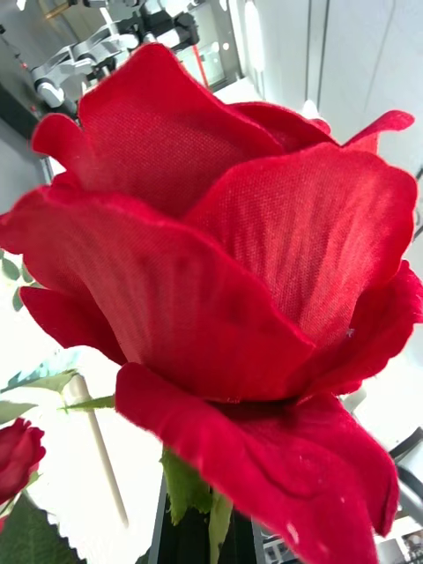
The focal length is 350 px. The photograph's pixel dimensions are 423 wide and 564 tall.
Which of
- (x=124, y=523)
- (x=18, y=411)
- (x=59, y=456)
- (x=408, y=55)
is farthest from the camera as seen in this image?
(x=408, y=55)

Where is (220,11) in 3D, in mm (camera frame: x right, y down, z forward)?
(173, -4255, 5349)

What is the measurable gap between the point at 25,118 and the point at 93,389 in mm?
2404

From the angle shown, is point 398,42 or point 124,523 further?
point 398,42

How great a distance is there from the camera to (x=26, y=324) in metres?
0.542

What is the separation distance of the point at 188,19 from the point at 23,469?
280.5cm

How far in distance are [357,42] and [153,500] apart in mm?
3914

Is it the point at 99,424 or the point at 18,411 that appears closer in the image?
the point at 18,411

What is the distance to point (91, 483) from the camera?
0.525 meters

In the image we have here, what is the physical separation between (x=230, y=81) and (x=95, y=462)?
693.1cm

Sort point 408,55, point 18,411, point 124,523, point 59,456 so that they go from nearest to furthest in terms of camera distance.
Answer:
point 18,411 < point 59,456 < point 124,523 < point 408,55

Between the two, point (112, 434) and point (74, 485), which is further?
point (112, 434)

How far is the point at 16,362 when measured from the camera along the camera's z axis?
1.597ft

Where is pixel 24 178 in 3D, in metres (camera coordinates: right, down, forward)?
(-1.229, -0.689, 2.273)

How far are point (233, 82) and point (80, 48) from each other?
4.571 metres

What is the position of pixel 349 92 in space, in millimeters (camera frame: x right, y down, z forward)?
(1486, -2027, 3641)

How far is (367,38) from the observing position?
3001 millimetres

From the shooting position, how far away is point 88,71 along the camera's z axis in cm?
237.4

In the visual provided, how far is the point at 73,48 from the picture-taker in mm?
2354

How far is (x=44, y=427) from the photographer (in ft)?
1.590

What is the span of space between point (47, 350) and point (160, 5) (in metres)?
2.560

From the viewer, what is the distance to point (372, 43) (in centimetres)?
297.0

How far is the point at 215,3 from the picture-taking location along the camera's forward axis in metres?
5.259
